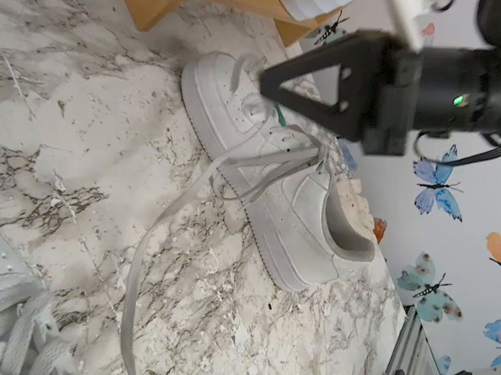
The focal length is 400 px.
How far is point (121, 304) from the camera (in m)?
0.309
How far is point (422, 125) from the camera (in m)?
0.261
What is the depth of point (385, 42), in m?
0.248
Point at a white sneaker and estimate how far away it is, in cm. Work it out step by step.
Pixel: (276, 173)
Endpoints: (214, 53), (332, 278)
Size in pixels = sqrt((332 - 214)**2 + (278 - 53)**2) = 254 px
Real size ~ 26.5 cm
Distance from the camera = focal length * real size / size in pixels = 400 * 26.5 / 254 = 41.7 cm
